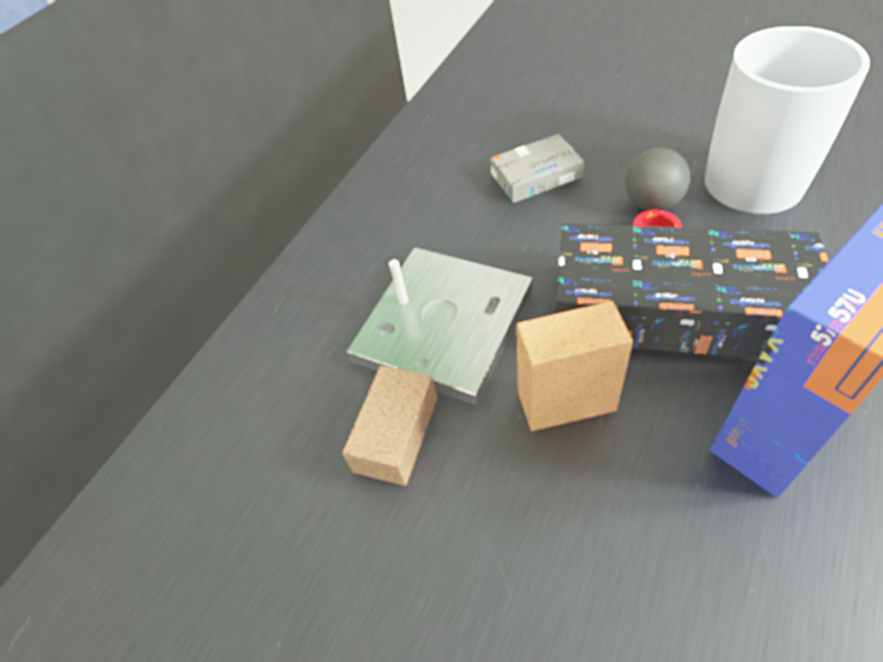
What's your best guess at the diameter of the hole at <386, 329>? 14 mm
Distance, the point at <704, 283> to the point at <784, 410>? 131 mm
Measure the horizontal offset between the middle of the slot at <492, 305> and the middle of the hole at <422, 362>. 79 mm
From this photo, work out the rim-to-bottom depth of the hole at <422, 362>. 4 mm
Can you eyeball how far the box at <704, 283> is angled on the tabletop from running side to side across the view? 10°
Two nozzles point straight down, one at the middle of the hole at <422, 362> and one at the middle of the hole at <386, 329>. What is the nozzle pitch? 48 mm
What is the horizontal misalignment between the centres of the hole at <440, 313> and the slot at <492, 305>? 45 mm
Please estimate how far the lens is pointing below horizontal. 52°
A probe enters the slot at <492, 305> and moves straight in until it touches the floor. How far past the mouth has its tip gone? 11 mm
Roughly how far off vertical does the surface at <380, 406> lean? 90°
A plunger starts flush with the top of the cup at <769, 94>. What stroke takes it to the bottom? 122 mm
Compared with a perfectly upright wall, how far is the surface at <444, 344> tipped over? 90°
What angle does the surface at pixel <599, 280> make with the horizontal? 0°
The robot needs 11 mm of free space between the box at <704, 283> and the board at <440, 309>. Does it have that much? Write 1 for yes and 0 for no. 1
